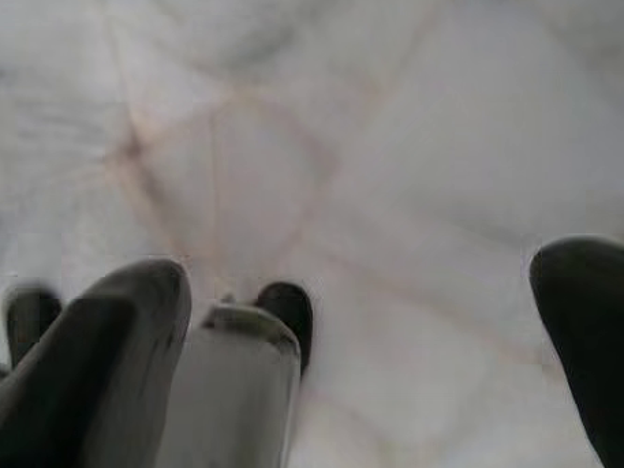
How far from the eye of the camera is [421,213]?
2.081 feet

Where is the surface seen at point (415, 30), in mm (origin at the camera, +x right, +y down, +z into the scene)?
(115, -229, 634)

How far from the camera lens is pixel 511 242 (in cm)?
63.0

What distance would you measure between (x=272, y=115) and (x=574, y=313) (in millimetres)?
581

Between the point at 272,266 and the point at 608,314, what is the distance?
1.865 ft

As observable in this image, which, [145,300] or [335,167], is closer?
[145,300]

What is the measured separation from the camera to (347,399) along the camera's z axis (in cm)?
63.6

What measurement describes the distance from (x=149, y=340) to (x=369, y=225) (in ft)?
1.864

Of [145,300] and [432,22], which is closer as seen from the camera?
[145,300]

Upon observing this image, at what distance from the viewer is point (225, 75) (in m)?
0.648

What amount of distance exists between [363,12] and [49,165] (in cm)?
41.4

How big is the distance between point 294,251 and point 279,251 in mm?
17

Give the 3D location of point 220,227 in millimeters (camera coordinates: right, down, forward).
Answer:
(-109, -8, 645)

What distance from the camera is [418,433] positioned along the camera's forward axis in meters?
0.633

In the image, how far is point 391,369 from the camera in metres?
0.635

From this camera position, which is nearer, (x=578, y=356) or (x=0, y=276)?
(x=578, y=356)

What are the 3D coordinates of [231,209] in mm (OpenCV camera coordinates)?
(-96, -29, 644)

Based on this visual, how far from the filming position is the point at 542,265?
0.103m

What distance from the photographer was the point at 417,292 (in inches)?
24.98

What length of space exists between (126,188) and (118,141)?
2.31 inches

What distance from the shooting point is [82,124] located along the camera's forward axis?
2.156ft
